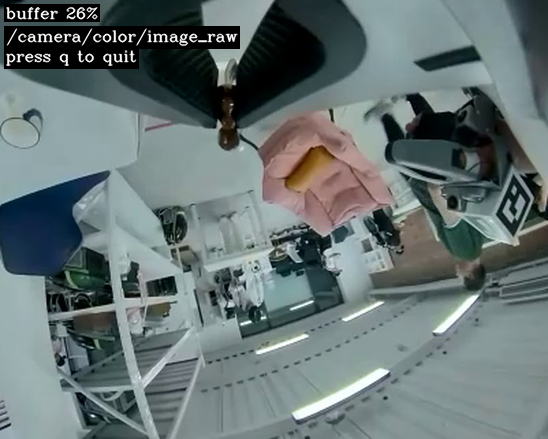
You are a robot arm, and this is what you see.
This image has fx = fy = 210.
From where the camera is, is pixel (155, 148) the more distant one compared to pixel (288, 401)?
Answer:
No.
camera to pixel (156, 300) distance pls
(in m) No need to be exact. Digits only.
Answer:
1.3
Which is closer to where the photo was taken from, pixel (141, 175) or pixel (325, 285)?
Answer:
pixel (141, 175)
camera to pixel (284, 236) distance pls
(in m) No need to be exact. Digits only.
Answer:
5.5
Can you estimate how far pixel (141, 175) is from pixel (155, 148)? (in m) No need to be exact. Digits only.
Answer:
0.4
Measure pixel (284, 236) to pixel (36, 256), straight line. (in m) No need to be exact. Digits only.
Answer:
5.1
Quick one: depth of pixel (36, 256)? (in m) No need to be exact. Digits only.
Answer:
0.5
